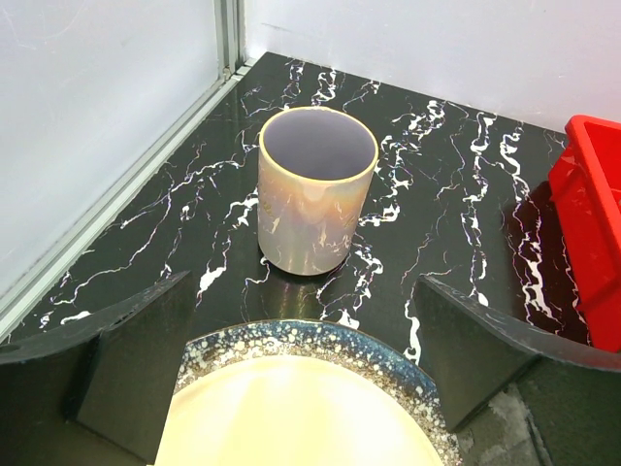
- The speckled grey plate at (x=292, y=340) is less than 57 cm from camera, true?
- yes
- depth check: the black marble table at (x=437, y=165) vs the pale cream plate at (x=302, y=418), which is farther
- The black marble table is the farther one.
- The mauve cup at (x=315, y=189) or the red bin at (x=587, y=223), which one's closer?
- The mauve cup is closer to the camera.
